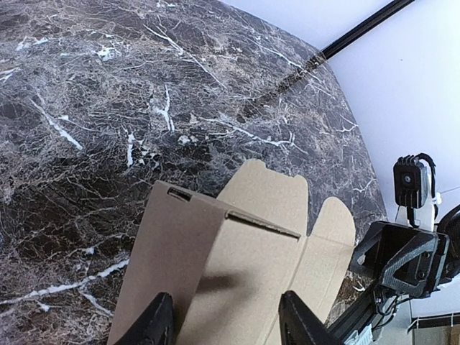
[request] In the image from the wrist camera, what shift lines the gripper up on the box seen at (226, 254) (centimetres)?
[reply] left by 0.2 cm; up by 2.0 cm
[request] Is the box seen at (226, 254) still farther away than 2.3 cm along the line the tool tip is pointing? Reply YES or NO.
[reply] NO
